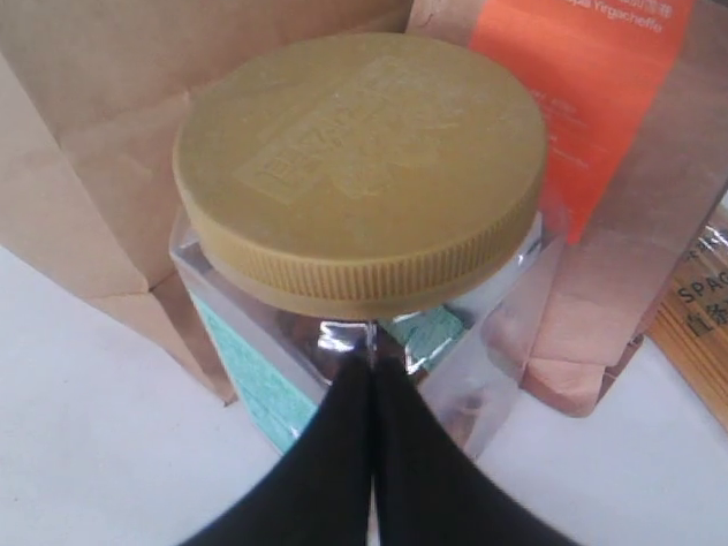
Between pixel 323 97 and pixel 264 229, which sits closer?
pixel 264 229

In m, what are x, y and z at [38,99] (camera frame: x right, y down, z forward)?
(-0.106, -0.057, 0.185)

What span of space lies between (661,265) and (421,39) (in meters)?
0.109

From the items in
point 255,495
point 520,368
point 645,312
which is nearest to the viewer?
point 255,495

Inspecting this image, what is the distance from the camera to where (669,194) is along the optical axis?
6.76 inches

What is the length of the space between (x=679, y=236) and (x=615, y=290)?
0.032 m

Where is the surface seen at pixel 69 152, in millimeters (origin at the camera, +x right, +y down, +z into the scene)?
(-102, -42, 196)

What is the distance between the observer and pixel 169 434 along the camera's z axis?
263 millimetres

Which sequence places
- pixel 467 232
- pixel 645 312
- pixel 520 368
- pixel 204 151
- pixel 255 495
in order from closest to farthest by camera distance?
pixel 255 495 < pixel 467 232 < pixel 204 151 < pixel 645 312 < pixel 520 368

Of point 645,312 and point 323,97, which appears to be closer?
point 323,97

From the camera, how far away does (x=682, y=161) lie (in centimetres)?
16.4

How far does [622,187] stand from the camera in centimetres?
17.7

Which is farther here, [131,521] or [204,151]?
[131,521]

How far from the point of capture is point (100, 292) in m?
0.244

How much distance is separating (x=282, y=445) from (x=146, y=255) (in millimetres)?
91

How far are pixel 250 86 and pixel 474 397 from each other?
12.0cm

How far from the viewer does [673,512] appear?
0.228 meters

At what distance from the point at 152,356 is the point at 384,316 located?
202mm

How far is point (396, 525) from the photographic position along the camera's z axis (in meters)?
0.066

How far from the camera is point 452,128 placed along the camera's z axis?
13.6cm

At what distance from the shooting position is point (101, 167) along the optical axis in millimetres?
202

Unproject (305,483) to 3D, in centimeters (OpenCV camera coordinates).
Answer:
(-0.7, 2.7, 7.4)

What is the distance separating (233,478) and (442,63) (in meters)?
0.191
